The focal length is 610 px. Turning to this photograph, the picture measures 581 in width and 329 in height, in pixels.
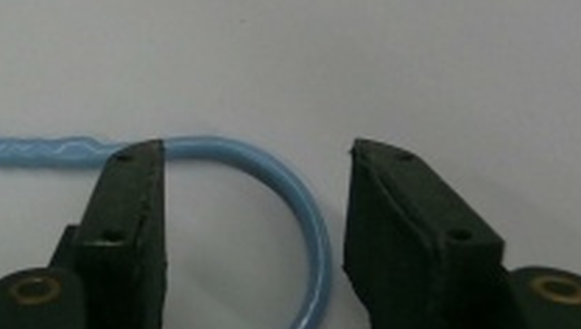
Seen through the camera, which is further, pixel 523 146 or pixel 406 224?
pixel 523 146

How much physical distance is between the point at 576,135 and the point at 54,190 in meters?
0.109

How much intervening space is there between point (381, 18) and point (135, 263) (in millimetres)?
93

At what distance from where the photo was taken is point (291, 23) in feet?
0.454

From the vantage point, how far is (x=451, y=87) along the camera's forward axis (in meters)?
0.138

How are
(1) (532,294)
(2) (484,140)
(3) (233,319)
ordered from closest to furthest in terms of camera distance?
(1) (532,294) → (3) (233,319) → (2) (484,140)

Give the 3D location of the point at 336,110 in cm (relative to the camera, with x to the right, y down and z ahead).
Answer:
(0.9, -1.2, 13.1)

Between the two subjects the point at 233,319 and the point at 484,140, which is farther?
the point at 484,140

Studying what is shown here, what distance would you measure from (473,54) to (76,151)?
89 millimetres

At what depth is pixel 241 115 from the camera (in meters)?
0.128

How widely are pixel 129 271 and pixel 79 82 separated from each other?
69 mm

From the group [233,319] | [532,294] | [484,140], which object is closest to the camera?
[532,294]

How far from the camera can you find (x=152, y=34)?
13.2 cm

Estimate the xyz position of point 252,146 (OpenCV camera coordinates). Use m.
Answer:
(-0.008, -0.004, 0.125)

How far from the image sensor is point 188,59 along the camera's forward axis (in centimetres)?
13.1

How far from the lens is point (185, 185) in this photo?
120mm

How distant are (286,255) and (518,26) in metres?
0.077

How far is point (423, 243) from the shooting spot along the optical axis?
0.074 metres

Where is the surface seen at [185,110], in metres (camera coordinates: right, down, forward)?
(-0.022, -0.012, 0.126)

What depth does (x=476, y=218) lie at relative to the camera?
0.251 ft

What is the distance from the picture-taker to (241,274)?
0.115m

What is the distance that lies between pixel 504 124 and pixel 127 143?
0.261 ft
